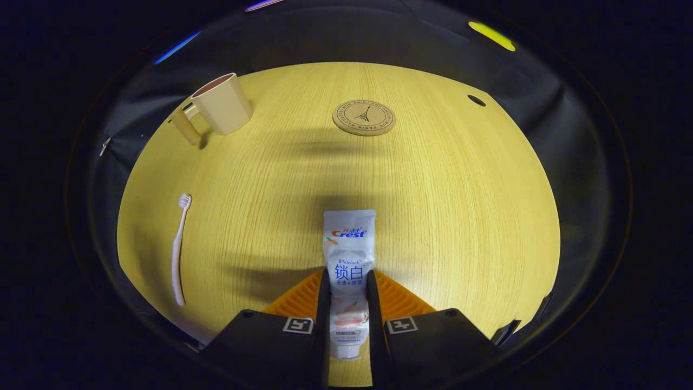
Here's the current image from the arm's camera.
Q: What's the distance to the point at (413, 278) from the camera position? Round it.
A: Its depth is about 0.15 metres.
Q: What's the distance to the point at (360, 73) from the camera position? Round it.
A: Its depth is about 0.31 metres.
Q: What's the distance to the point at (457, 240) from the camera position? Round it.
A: Its depth is about 0.16 metres.
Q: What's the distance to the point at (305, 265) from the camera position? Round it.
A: Its depth is about 0.15 metres.
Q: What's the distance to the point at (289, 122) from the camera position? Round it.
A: Its depth is about 0.23 metres.
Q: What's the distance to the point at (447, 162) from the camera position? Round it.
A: Its depth is about 0.20 metres.
